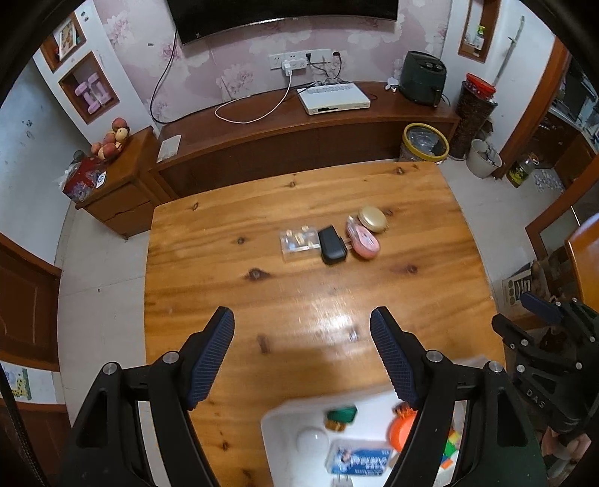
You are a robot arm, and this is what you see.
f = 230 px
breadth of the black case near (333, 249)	1.4 inches
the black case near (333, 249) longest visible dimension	2.3 inches
